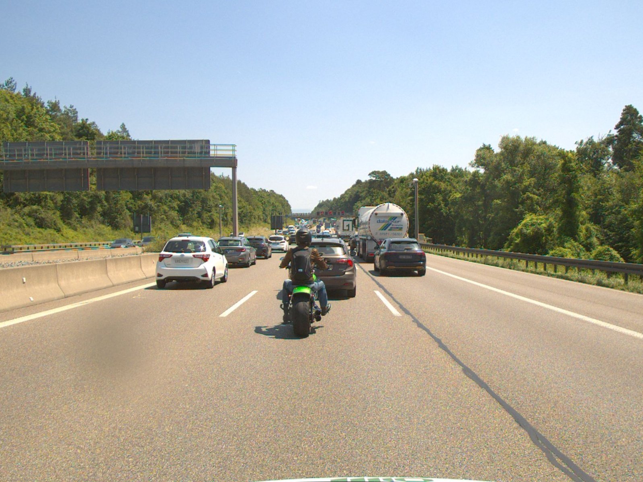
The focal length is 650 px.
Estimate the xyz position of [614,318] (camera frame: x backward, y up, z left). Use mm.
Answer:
(-12501, -1444, -5731)

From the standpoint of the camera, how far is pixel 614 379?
7.13 m

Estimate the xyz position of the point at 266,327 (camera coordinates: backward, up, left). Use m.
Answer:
(-11.11, -1.41, 0.94)

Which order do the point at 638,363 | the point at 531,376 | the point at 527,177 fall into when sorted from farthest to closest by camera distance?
the point at 527,177
the point at 638,363
the point at 531,376

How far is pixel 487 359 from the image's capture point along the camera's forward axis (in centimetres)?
834

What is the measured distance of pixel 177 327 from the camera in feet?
36.5

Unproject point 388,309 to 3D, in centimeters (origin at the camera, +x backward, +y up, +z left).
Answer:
(-1408, -141, -146)

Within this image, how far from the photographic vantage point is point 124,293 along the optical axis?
17944 millimetres

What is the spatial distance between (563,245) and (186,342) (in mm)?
48957

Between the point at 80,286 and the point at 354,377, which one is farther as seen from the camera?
the point at 80,286

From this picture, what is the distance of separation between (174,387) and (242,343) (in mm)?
2701

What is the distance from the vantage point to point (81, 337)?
10279 mm

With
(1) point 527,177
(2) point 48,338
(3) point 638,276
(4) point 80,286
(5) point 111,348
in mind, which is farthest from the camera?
(1) point 527,177

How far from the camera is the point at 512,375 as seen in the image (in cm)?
723

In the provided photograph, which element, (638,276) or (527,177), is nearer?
(638,276)

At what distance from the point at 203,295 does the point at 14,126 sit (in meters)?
73.9

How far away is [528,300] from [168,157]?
43.0 meters

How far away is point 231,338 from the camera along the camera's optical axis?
1004cm

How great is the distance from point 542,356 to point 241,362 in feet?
12.9

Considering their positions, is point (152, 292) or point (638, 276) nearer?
point (152, 292)

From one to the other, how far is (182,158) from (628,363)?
162 ft

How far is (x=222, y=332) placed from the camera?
1073 cm

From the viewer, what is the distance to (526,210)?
65.8 m
